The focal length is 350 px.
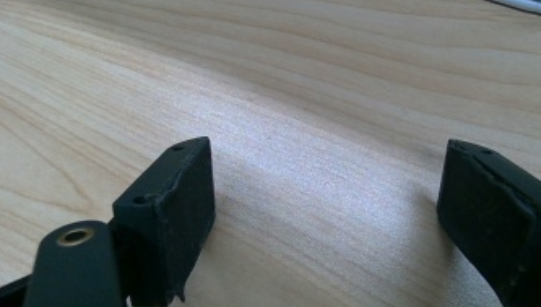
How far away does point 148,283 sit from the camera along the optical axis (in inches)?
2.72

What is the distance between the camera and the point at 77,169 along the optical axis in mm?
117

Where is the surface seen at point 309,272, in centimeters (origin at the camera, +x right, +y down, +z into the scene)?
(1.1, 3.3, 9.7)

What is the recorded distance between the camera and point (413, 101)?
0.395ft

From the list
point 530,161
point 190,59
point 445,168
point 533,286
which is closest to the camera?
point 533,286

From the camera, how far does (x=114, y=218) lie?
6.6 cm

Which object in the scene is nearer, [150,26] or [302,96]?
[302,96]

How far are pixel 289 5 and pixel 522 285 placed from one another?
128mm

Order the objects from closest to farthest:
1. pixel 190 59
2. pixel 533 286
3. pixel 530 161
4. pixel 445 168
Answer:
pixel 533 286, pixel 445 168, pixel 530 161, pixel 190 59

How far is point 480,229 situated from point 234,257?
2.47 inches

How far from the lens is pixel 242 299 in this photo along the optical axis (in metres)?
0.095

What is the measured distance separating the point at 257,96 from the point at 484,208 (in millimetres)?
81

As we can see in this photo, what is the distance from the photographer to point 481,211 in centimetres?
7.0

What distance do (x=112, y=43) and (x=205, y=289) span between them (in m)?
0.102

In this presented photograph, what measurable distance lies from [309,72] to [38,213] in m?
0.098

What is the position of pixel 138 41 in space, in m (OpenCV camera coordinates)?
(-0.051, -0.044, 0.142)

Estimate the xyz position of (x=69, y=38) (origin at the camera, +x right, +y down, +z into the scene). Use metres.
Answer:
(-0.079, -0.046, 0.145)

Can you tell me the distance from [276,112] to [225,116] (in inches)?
0.70

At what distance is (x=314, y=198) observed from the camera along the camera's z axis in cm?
10.7

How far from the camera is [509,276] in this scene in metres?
0.061

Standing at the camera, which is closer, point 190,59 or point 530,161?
point 530,161

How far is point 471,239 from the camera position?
0.073 metres

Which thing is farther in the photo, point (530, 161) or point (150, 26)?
point (150, 26)
